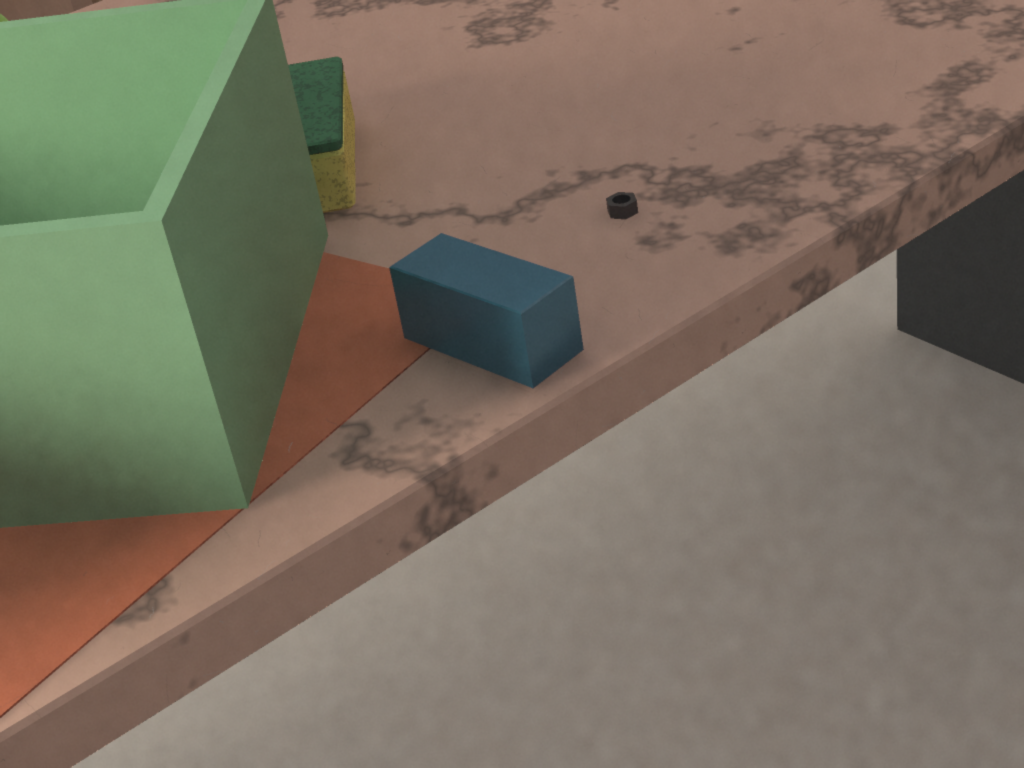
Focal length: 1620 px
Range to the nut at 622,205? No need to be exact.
Approx. 0.72 m.
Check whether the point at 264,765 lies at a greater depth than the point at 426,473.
Yes.
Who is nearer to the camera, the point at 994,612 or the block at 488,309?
The block at 488,309.
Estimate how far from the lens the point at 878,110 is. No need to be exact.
Approx. 0.78 m.
